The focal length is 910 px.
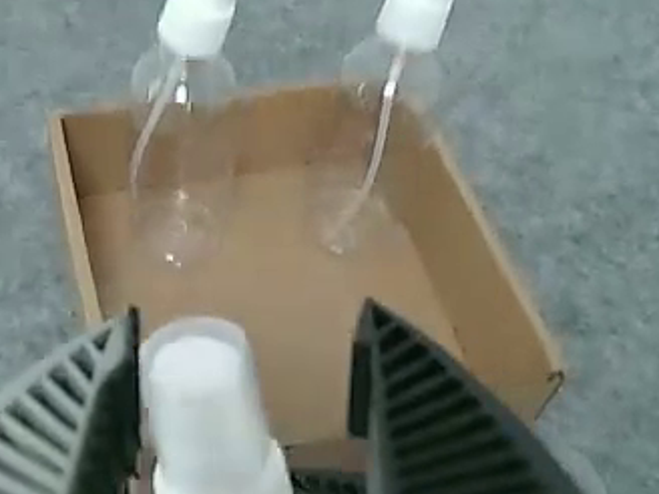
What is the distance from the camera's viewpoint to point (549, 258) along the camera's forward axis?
0.402 metres

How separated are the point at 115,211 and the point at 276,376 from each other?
0.111 m

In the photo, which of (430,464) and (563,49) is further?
(563,49)

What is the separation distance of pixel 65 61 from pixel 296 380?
225 mm

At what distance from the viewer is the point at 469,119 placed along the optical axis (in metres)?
0.447

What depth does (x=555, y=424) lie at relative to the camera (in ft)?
1.184

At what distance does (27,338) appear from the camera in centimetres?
37.8

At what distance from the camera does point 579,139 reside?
1.479 feet

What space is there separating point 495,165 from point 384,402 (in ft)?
1.095

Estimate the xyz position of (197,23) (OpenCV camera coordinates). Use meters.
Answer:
(-0.043, -0.074, 0.292)

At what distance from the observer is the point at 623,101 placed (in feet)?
1.527

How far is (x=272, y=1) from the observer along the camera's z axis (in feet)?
1.749

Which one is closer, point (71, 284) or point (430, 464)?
point (430, 464)

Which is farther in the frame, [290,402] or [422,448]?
[290,402]

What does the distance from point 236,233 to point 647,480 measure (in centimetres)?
19.9

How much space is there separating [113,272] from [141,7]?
7.25 inches

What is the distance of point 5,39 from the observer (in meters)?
0.486

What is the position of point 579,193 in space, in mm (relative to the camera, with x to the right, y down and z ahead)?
(115, -25, 432)

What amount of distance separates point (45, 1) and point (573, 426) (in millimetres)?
360

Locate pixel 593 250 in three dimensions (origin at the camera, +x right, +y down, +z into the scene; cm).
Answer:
(11.5, 0.1, 41.1)

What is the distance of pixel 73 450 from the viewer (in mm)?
97
